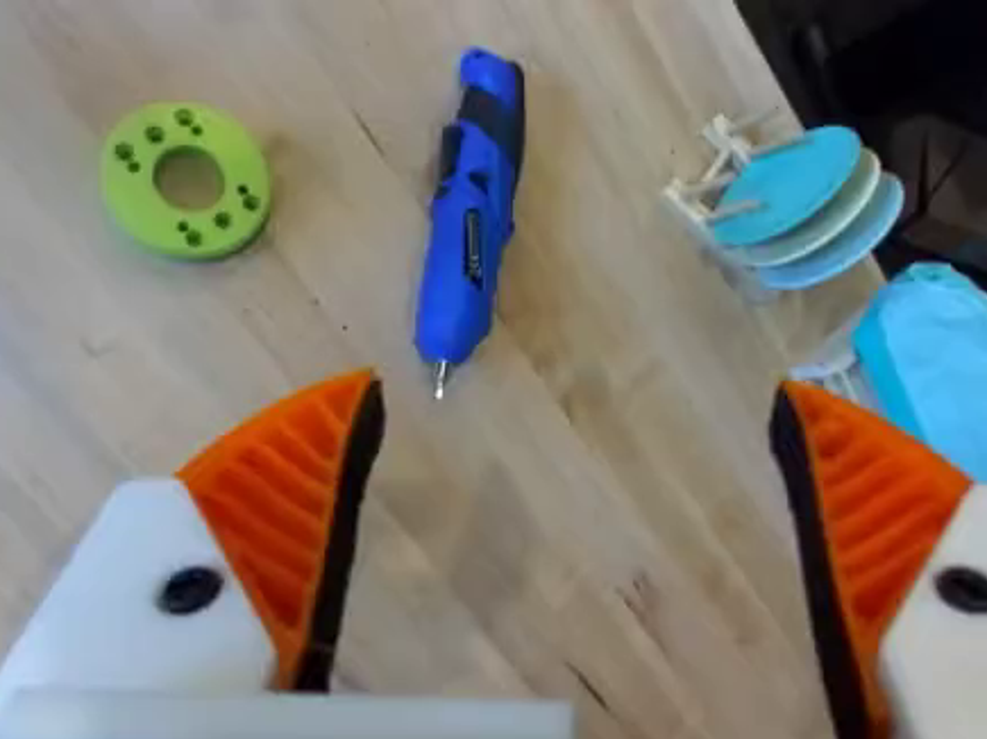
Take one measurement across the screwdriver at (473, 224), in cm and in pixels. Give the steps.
True size: about 5.1 cm
Edges: (430, 219), (511, 230)
Size in the image = sqrt((511 - 430)^2 + (230 - 219)^2) = 82 px
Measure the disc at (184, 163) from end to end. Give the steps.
True size: about 8.8 cm
Edges: (184, 103), (184, 257)
Size in the image = 257 - 103 = 154 px
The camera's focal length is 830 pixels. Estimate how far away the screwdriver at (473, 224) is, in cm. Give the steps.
Depth = focal length * true size / size in the image = 830 * 5.1 / 82 = 51.6 cm
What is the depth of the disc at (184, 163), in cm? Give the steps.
Depth = focal length * true size / size in the image = 830 * 8.8 / 154 = 47.4 cm
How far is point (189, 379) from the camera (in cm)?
48.3
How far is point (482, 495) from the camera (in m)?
0.556
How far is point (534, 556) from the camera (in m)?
0.571
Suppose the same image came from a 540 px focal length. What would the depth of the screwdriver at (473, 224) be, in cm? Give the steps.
Depth = focal length * true size / size in the image = 540 * 5.1 / 82 = 33.6 cm
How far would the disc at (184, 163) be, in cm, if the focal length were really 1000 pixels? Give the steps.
Depth = focal length * true size / size in the image = 1000 * 8.8 / 154 = 57.1 cm
